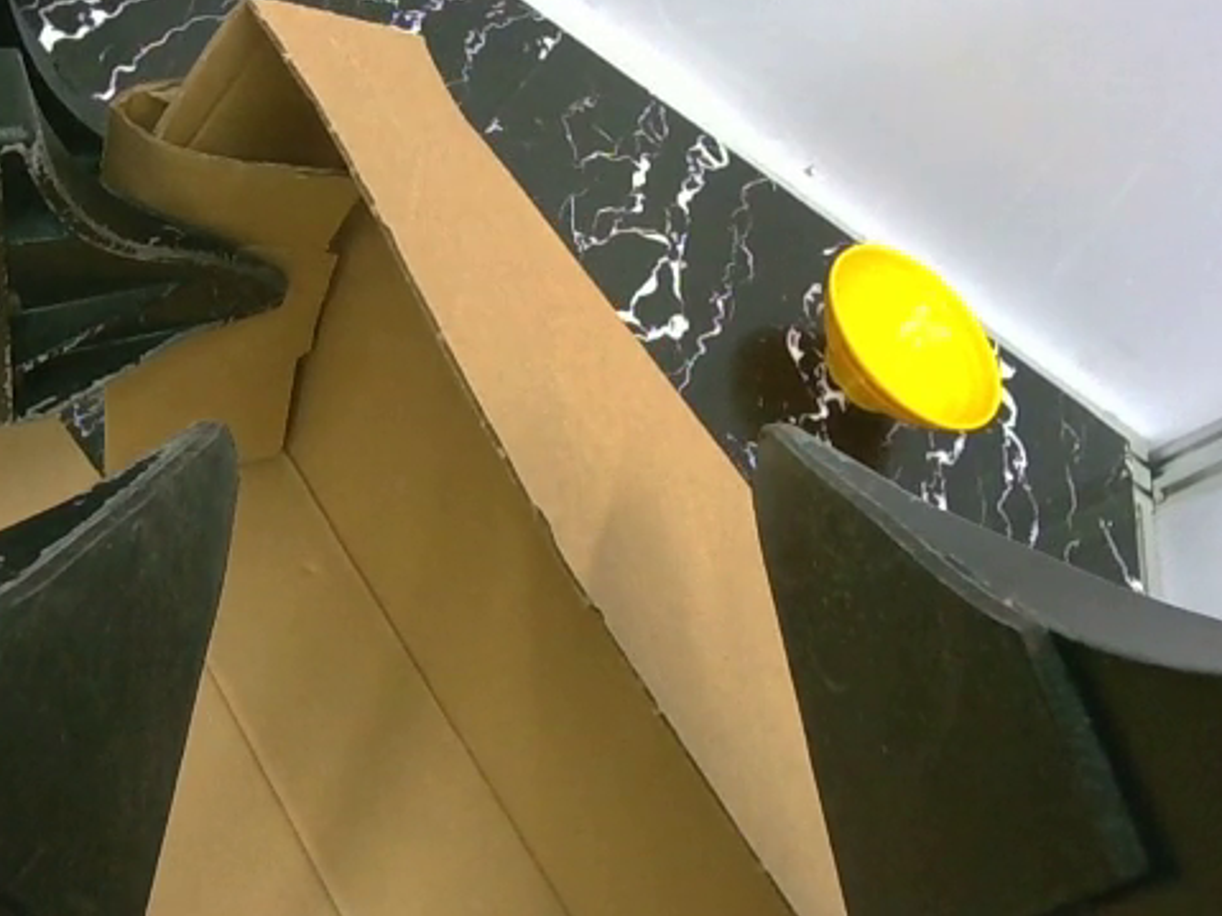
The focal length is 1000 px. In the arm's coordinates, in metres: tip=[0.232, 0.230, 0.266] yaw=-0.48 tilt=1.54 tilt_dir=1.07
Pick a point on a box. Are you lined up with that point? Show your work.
Box: pixel (437, 771)
Spot straight below the gripper: (204, 796)
Gap right in the picture ≈ 0.075 m
Gap up in the picture ≈ 0.012 m
Picture right, in the arm's axes = (cos(yaw), sin(yaw)) = (cos(-0.48), sin(-0.48)) = (0.887, -0.462)
Picture up, in the arm's axes = (-sin(yaw), cos(yaw)) = (0.462, 0.887)
Move = gap right × picture right + gap up × picture up = 0.075 × (0.887, -0.462) + 0.012 × (0.462, 0.887) = (0.072, -0.024) m
Goal = tip + move = (0.232, 0.230) + (0.072, -0.024) = (0.304, 0.206) m
Distance to move = √(0.072² + (-0.024)²) = 0.076 m
Lined up (within 0.02 m)? 0.076 ≥ 0.02, so no
